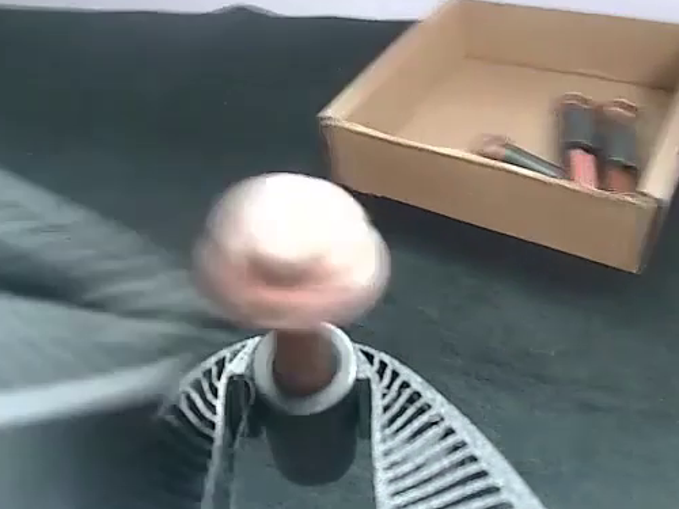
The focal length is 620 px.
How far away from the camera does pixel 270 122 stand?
15.59 inches

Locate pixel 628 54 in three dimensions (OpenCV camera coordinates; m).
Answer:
(0.162, -0.113, 0.353)

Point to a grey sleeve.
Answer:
(306, 403)

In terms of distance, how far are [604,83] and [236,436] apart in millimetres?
338

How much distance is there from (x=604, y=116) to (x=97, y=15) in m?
0.468

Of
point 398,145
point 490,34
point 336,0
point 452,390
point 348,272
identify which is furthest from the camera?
point 336,0

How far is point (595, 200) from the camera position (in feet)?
0.805

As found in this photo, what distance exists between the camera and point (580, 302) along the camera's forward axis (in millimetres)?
259

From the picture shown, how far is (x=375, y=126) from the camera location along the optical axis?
13.66 inches

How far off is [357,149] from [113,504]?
0.236 metres

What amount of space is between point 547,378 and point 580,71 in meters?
0.218

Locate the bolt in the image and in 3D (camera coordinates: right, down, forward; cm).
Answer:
[292, 250], at (-0.6, 0.0, 7.3)

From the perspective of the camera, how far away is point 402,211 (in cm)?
31.6

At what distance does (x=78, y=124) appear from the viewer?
0.431 meters

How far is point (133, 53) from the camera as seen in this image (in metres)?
0.499

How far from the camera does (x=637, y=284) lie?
0.858 feet

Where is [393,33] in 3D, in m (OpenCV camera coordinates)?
(0.039, -0.163, 0.456)

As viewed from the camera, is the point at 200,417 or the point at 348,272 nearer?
the point at 348,272

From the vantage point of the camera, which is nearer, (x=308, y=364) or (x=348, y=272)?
(x=348, y=272)
